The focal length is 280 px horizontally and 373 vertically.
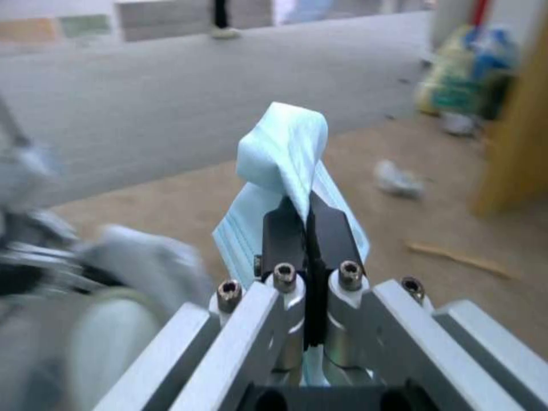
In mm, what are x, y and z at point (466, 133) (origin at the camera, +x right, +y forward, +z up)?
(826, 1172, 227)

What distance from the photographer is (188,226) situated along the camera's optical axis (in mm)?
838

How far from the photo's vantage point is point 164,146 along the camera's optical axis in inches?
47.21

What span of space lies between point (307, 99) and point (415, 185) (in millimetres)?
821

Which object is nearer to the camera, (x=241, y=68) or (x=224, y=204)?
(x=224, y=204)

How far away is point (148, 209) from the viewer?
0.898m

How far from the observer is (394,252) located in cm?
73.8

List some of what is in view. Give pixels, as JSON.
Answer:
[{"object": "limp face mask", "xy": [285, 154]}]

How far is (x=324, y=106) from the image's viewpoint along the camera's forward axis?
1454 millimetres

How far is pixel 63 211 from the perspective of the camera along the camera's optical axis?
0.897 meters

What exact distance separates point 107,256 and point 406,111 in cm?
144.9

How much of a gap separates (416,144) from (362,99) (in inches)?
18.35

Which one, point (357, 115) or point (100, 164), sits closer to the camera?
point (100, 164)

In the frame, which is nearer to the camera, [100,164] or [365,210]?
[365,210]

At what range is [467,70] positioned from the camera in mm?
1194

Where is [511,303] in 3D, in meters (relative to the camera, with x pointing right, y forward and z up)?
(0.541, 0.620, -0.172)

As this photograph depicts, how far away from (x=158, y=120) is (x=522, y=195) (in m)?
1.493

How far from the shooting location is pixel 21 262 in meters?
0.214
